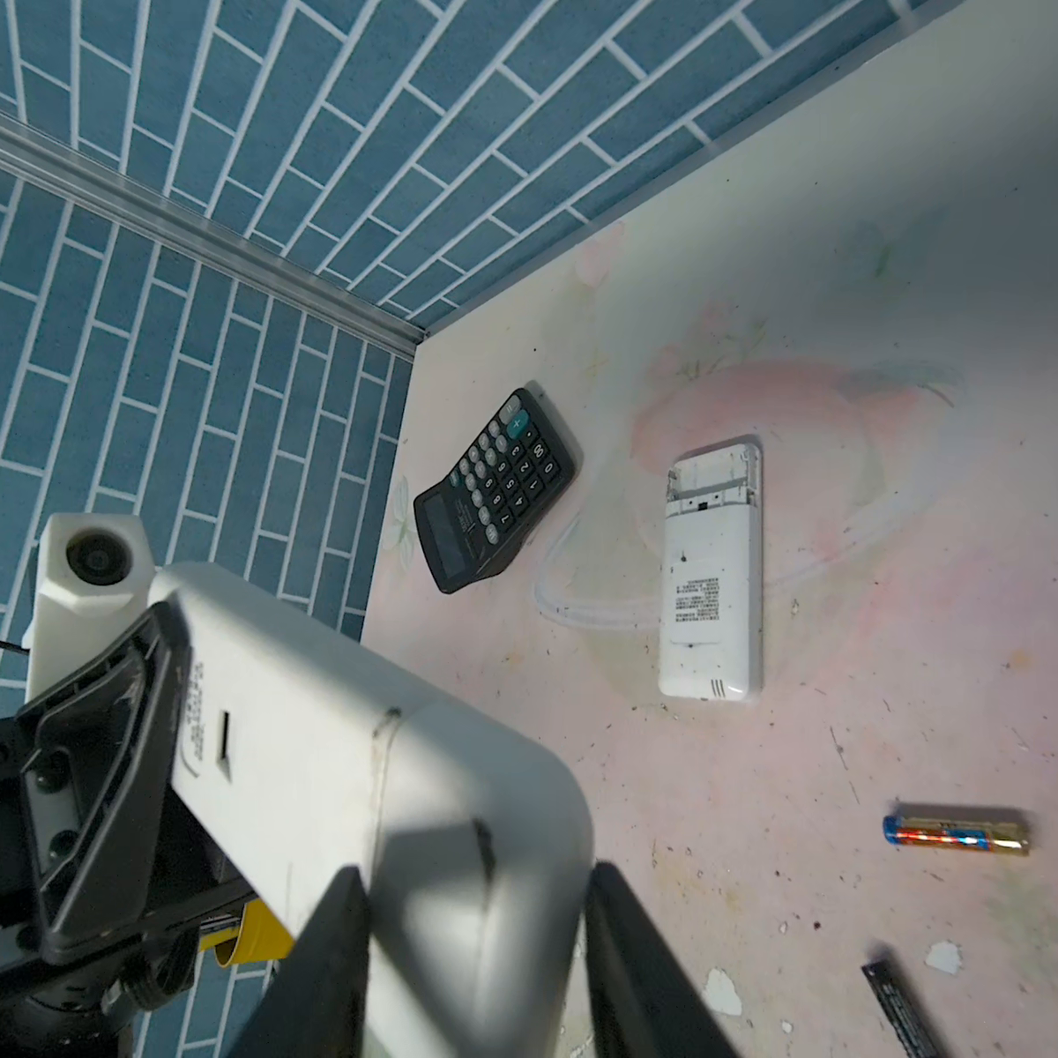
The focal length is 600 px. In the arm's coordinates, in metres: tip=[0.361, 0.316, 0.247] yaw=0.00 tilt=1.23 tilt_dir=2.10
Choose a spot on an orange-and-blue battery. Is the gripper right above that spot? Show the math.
Orange-and-blue battery: at (980, 835)
Going straight down, the gripper lands at: (997, 887)
Error right in the image: about 0.003 m
Error up in the image: about 0.015 m
Image right, in the arm's axes = (cos(yaw), sin(yaw)) = (cos(0.00), sin(0.00)) = (1.000, 0.000)
Image up, in the arm's axes = (-sin(yaw), cos(yaw)) = (0.000, 1.000)
Move = error right * image right + error up * image up = 0.003 * (1.000, 0.000) + 0.015 * (0.000, 1.000) = (0.003, 0.015) m
New position = tip + move = (0.361, 0.316) + (0.003, 0.015) = (0.364, 0.331) m
Distance to move = sqrt(0.003^2 + 0.015^2) = 0.015 m
Lined up (within 0.02 m)? 0.015 < 0.02, so yes
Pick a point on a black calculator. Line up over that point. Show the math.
Black calculator: at (481, 509)
Going straight down, the gripper lands at: (997, 887)
Error right in the image: about -0.251 m
Error up in the image: about 0.262 m
Image right, in the arm's axes = (cos(yaw), sin(yaw)) = (cos(0.00), sin(0.00)) = (1.000, 0.000)
Image up, in the arm's axes = (-sin(yaw), cos(yaw)) = (0.000, 1.000)
Move = error right * image right + error up * image up = -0.251 * (1.000, 0.000) + 0.262 * (0.000, 1.000) = (-0.251, 0.262) m
New position = tip + move = (0.361, 0.316) + (-0.251, 0.262) = (0.110, 0.578) m
Distance to move = sqrt((-0.251)^2 + 0.262^2) = 0.363 m
Lined up before moving (within 0.02 m)? 0.363 >= 0.02, so no
